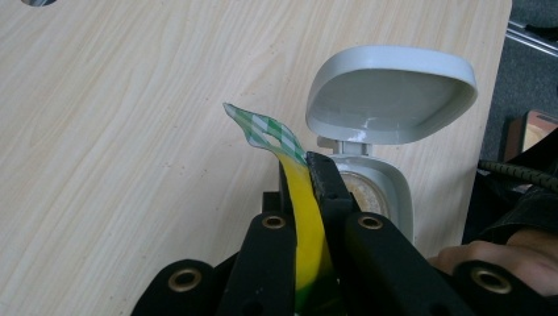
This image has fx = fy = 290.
How far from the camera would you say the surface at (394, 23) is?
A: 18 centimetres
B: 34 centimetres
Answer: B
Looking at this photo, what's the depth of the surface at (278, 237)?
A: 4 centimetres
B: 7 centimetres
Answer: B
what is distance of the surface at (95, 115) to the camera
A: 91 centimetres
B: 42 centimetres
C: 29 centimetres
D: 62 centimetres
Answer: C
Along the viewing direction, how far away is the surface at (277, 83)?
A: 281 centimetres
B: 31 centimetres
C: 134 centimetres
D: 64 centimetres
Answer: B
From this vantage point, how far off is the surface at (295, 20)?
A: 55 centimetres
B: 91 centimetres
C: 33 centimetres
D: 152 centimetres
Answer: C
Looking at this photo, what's the depth of the surface at (220, 131)?
A: 15 centimetres
B: 29 centimetres
Answer: B
